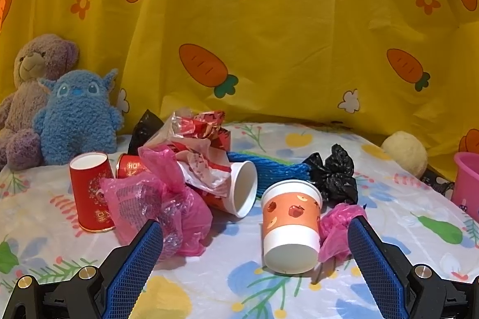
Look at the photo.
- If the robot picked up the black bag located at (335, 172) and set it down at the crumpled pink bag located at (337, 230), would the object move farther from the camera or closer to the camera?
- closer
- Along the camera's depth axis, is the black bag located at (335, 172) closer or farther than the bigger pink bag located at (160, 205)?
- farther
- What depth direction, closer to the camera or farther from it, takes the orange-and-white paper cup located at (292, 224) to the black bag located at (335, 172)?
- farther
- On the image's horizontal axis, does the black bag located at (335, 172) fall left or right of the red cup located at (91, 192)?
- right
